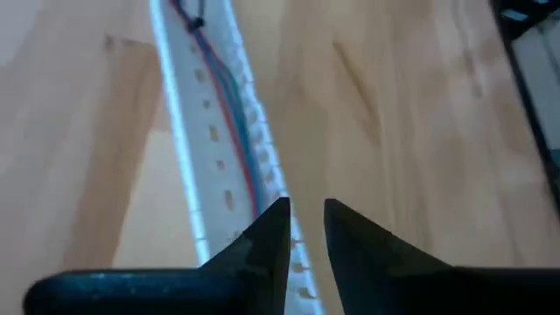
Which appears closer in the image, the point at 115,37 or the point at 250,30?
the point at 115,37

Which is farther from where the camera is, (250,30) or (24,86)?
(250,30)

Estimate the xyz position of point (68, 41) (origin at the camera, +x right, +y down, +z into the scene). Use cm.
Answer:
(-15.8, -8.7, 20.7)

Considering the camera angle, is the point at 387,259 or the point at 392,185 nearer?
the point at 387,259

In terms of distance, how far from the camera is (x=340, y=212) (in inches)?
3.57

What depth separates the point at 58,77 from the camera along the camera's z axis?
19.6cm

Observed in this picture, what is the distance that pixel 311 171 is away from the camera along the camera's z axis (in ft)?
0.751

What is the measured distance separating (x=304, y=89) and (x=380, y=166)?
0.316 ft

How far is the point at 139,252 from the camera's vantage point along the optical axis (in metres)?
0.178

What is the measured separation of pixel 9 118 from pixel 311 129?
0.209m

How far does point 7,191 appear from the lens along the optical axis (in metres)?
0.168

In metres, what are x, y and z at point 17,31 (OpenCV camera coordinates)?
(-0.187, -0.090, 0.199)

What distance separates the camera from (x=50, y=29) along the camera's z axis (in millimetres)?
206

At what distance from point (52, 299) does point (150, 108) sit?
193 mm

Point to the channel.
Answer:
[220,131]

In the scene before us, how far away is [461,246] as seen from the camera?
0.819ft

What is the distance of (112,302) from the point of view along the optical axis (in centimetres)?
3.6

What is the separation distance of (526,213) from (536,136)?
0.349 feet
